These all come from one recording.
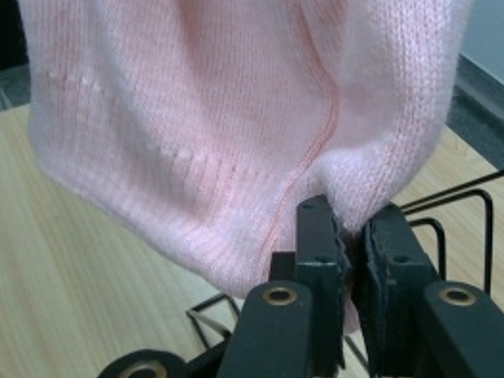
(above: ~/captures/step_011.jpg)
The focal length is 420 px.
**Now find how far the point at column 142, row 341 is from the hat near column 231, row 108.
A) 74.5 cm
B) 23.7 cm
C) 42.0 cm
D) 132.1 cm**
B

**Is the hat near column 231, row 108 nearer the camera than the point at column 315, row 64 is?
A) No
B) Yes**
A

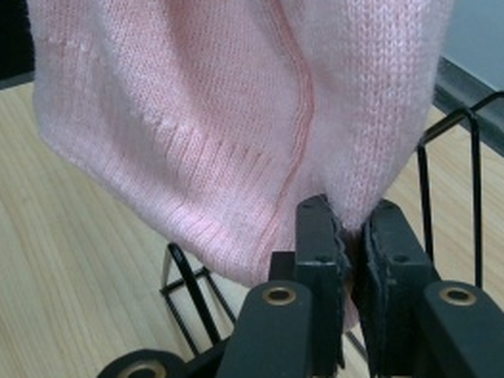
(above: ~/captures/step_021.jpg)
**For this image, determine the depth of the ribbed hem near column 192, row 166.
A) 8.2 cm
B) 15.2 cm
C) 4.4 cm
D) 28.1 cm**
B

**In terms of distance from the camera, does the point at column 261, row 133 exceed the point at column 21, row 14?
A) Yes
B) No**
B

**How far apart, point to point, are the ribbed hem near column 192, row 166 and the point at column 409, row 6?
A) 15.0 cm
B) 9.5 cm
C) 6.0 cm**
B

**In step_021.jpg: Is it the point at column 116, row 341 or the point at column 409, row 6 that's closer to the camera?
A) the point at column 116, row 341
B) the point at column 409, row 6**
B

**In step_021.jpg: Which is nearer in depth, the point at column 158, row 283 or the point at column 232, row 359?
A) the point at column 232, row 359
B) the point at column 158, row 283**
A

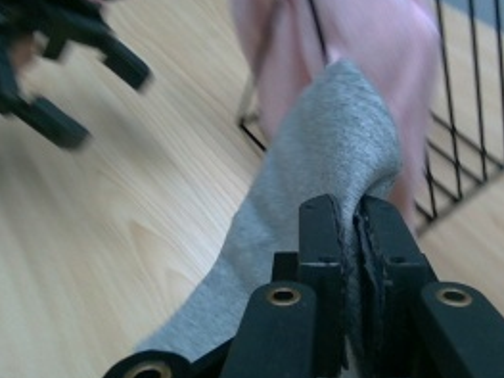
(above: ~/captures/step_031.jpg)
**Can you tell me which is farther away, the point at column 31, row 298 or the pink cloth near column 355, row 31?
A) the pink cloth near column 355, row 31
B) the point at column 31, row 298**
B

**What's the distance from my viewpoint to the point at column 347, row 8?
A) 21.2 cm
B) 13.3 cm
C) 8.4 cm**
A

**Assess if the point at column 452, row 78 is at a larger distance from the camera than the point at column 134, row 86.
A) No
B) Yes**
B

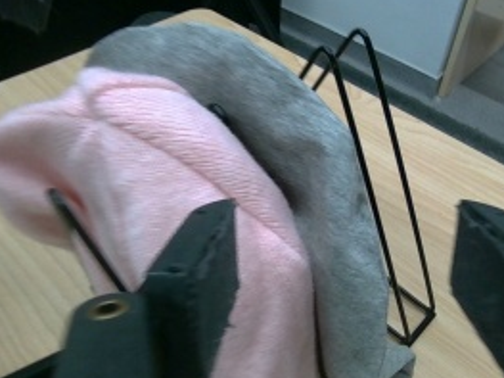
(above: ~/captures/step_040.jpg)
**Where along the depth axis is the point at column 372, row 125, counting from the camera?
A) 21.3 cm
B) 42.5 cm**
B

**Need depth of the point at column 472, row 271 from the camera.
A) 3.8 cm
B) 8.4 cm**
B

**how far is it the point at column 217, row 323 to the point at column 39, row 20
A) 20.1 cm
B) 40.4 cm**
A

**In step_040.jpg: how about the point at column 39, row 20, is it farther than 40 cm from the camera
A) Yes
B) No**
B

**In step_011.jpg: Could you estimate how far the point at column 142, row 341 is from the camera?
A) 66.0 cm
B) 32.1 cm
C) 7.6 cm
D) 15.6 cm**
B

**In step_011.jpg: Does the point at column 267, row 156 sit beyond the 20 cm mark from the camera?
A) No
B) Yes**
A

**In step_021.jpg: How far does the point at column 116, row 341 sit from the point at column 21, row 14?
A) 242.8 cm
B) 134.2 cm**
B

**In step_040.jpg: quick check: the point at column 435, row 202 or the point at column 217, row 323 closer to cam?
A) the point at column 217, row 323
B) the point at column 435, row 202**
A

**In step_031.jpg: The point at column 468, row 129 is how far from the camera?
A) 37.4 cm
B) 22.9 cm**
A

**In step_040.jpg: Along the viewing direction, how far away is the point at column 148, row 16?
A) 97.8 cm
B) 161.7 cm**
B

